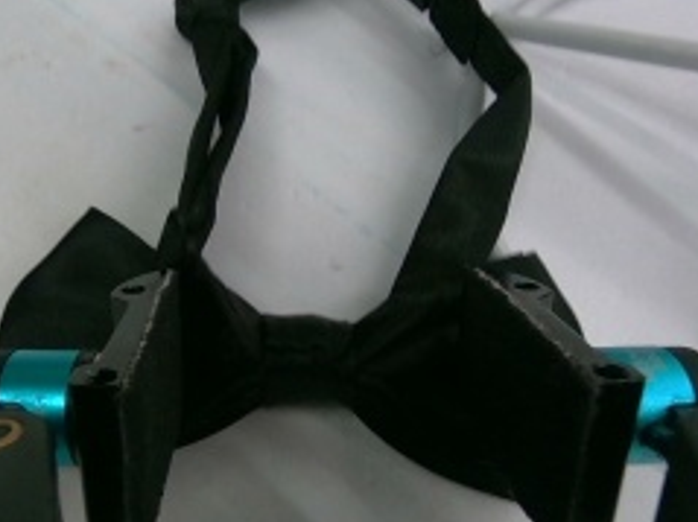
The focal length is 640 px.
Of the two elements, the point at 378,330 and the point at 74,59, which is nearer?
the point at 378,330

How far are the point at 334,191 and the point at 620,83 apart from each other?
7.8 cm

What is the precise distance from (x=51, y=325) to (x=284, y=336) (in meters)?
0.035

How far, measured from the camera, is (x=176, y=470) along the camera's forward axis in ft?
0.348

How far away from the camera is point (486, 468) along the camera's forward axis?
0.104m

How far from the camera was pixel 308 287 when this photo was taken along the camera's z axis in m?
0.127

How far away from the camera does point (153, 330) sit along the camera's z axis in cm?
7.6

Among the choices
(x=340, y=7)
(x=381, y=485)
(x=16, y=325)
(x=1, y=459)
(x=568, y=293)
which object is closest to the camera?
(x=1, y=459)

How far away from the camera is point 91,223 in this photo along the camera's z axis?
0.103 m

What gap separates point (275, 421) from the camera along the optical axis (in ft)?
0.374

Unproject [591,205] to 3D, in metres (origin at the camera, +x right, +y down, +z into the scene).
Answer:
(0.052, -0.012, 0.147)

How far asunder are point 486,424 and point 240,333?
37mm

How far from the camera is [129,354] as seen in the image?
69mm

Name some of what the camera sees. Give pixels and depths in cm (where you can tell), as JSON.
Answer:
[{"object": "looped strap", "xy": [226, 91], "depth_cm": 11.5}, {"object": "black bow tie", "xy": [302, 351]}]

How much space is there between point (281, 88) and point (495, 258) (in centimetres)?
6.2

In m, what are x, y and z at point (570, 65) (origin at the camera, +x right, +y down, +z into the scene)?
(0.053, -0.047, 0.165)

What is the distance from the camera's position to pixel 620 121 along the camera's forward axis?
159mm

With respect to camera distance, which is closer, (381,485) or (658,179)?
(381,485)
